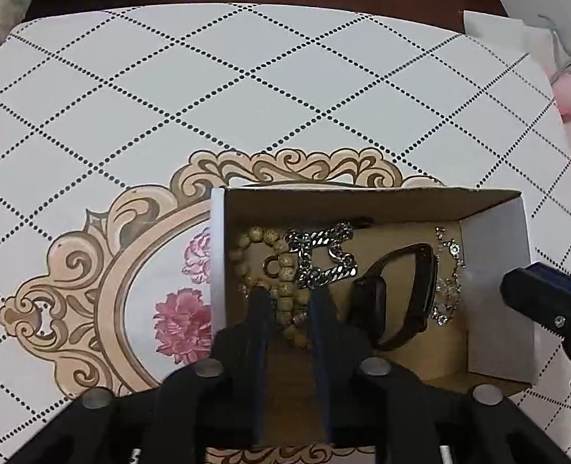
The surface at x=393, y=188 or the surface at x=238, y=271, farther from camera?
the surface at x=238, y=271

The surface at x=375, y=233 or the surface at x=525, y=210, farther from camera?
the surface at x=375, y=233

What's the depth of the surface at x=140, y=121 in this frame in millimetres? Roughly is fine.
229 millimetres

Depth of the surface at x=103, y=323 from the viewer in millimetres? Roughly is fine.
204 millimetres

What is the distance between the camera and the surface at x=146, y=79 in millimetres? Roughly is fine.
234 millimetres

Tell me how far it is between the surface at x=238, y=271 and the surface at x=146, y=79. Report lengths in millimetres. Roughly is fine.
151 millimetres

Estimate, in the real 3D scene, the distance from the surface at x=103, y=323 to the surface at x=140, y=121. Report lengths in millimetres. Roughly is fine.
136 millimetres

